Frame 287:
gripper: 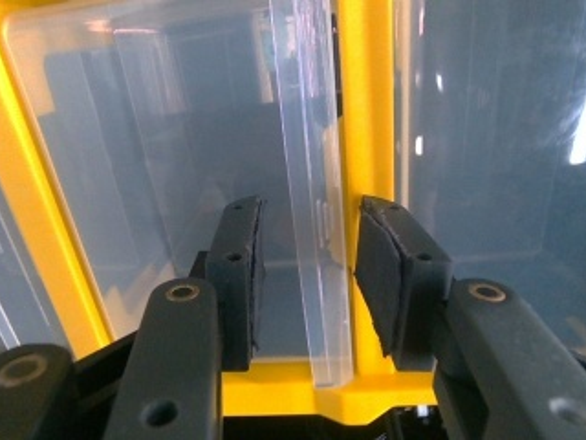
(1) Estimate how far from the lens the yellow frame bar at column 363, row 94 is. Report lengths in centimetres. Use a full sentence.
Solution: The camera's distance to the yellow frame bar at column 363, row 94 comes out to 9.5 cm.
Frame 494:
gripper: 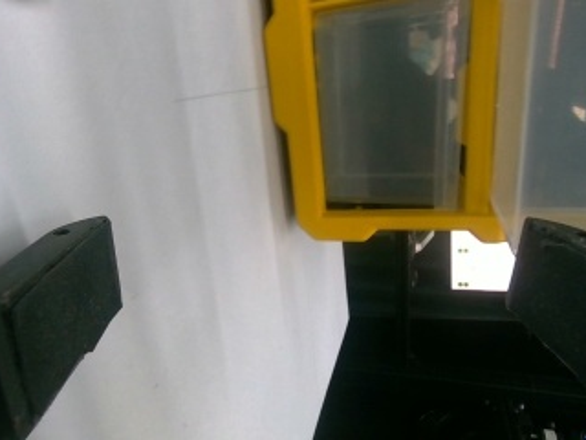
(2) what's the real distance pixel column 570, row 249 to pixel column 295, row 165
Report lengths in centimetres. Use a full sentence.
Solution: The direct distance between pixel column 570, row 249 and pixel column 295, row 165 works out to 17.9 cm.
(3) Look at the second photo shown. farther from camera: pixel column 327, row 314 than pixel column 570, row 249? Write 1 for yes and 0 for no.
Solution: 1
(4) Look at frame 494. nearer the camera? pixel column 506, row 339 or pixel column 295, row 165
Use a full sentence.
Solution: Of pixel column 506, row 339 and pixel column 295, row 165, nearest the camera position is pixel column 295, row 165.
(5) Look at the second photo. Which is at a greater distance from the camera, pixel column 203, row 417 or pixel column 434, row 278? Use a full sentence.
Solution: Of pixel column 203, row 417 and pixel column 434, row 278, the more remote from the camera is pixel column 434, row 278.
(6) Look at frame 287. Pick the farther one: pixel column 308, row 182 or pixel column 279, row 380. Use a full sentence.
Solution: Given pixel column 308, row 182 and pixel column 279, row 380, the farther one from the lens is pixel column 279, row 380.
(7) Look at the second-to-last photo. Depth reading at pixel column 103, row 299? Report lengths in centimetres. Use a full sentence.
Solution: The distance from the camera to pixel column 103, row 299 is 11.6 cm.
